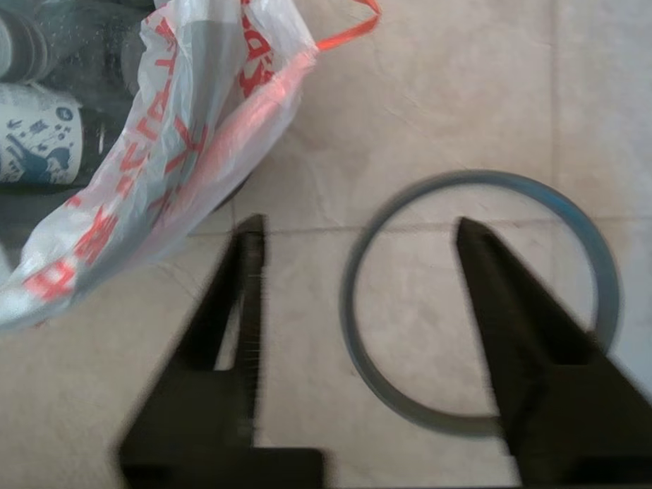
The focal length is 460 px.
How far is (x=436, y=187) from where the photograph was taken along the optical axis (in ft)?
1.403

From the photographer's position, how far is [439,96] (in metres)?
0.419

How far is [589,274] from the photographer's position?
42.6cm

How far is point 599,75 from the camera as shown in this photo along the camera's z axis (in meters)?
0.401

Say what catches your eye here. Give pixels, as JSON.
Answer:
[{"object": "grey hoop", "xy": [608, 284]}]

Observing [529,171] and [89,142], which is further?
[529,171]

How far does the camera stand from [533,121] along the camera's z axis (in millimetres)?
412

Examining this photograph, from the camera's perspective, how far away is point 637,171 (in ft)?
1.343

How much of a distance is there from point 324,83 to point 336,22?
5.6 centimetres

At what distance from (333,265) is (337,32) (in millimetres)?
220

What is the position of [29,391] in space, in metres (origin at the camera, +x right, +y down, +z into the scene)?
(-0.328, 0.163, 0.498)

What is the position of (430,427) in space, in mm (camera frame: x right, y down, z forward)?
(105, 183, 453)

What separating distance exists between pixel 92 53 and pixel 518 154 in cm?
35.2

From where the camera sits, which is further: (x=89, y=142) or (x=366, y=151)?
(x=366, y=151)

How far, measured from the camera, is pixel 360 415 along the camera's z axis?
1.523 ft

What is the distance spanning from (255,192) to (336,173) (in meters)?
0.082

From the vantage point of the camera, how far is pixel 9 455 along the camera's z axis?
509 mm
